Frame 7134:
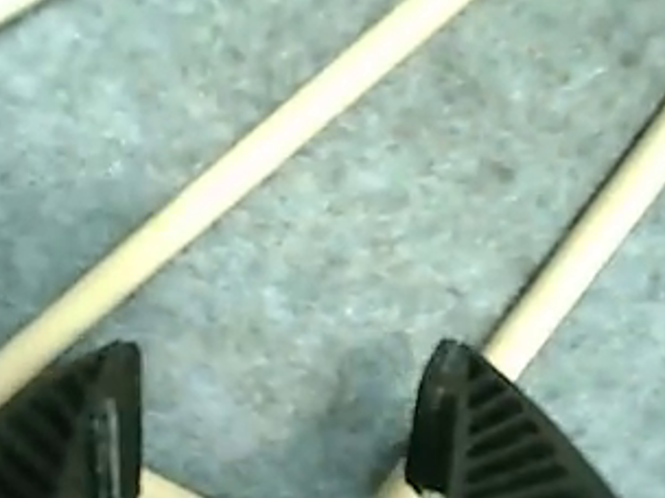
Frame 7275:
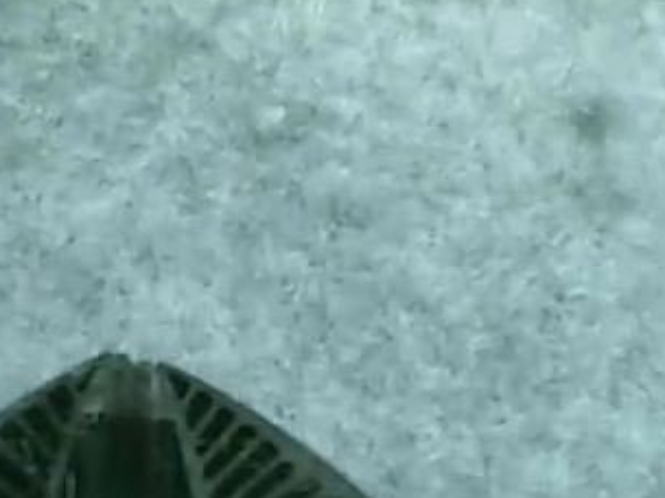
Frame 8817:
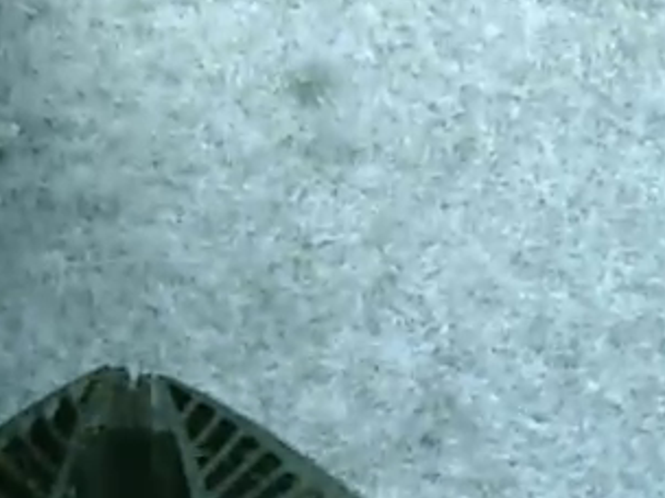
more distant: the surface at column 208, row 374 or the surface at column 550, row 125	The surface at column 550, row 125
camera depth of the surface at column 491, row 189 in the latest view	18.7 cm
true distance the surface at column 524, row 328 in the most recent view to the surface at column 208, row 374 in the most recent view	5.8 cm
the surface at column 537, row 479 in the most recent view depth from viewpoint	17.5 cm
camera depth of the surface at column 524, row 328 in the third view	18.2 cm
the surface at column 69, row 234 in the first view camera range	13.3 cm
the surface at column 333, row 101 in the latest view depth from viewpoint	18.2 cm
